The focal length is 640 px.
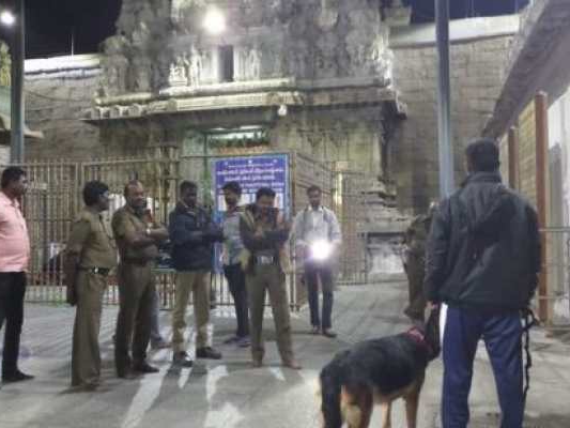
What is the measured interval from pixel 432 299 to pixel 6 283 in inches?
152

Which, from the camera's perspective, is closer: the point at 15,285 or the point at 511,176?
the point at 15,285

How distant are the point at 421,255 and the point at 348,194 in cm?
723

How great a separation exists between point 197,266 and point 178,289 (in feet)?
0.98

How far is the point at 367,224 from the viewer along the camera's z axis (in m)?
17.6

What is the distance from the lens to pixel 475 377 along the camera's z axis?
231 inches

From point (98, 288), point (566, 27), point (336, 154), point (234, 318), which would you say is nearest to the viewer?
point (98, 288)

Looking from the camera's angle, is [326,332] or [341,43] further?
[341,43]

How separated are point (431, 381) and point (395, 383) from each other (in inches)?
87.8

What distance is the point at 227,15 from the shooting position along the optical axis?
21.8 metres

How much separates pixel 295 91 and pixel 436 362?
50.0 feet

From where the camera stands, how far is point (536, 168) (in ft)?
25.7

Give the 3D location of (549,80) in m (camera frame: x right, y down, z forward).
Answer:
(3.85, -1.94, 9.46)

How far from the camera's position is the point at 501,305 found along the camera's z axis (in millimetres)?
3605

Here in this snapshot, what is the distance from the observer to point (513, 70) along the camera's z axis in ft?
30.2

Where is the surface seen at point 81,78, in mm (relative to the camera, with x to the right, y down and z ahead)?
(-8186, -5450, 25368)

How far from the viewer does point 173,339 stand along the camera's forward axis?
6394 mm

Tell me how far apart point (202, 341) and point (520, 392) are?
381cm

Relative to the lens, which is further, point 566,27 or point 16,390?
point 566,27

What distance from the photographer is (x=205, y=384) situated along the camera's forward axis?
5.69m

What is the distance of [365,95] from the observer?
20.0m

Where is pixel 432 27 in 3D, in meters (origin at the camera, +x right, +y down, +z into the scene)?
(4.92, -6.24, 21.51)

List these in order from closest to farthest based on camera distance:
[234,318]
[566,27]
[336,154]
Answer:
[566,27]
[234,318]
[336,154]
